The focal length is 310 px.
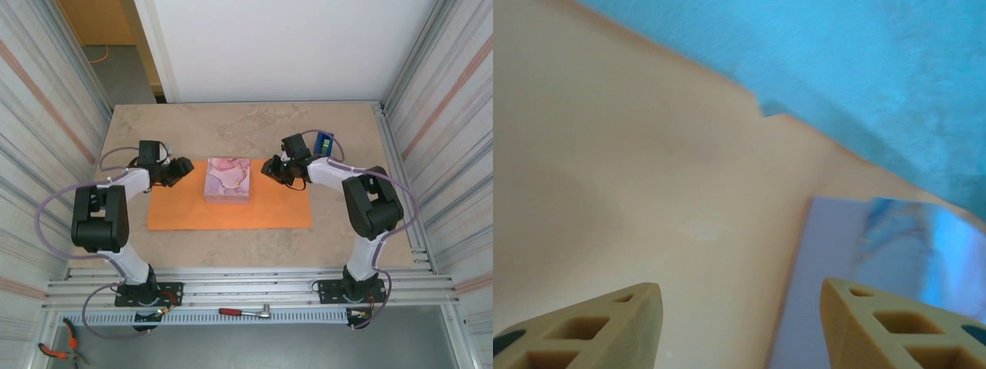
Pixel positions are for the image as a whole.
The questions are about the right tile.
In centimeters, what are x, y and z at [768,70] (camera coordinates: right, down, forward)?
(1.5, -5.7, 15.3)

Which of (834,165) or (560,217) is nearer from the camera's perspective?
(560,217)

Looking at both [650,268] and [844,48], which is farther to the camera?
[844,48]

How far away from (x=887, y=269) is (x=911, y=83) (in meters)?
0.175

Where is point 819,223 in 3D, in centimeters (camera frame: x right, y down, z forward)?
(4.5, 2.2, 17.0)

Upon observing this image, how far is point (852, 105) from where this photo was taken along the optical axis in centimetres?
19.8

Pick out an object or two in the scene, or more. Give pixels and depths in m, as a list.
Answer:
- box [856,262]: 0.147 m

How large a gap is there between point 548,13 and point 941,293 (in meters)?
0.184

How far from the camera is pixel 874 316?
0.068 metres

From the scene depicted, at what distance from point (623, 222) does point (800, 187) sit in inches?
3.91

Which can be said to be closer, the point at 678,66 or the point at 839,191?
the point at 678,66

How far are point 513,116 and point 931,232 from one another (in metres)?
0.161

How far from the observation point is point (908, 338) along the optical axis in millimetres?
60

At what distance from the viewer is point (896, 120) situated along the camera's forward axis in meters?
0.233

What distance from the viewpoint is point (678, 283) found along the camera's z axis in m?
0.131

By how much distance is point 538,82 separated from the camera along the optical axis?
0.096m

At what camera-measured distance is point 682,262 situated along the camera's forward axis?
0.132 m

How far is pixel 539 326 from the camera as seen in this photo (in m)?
0.066
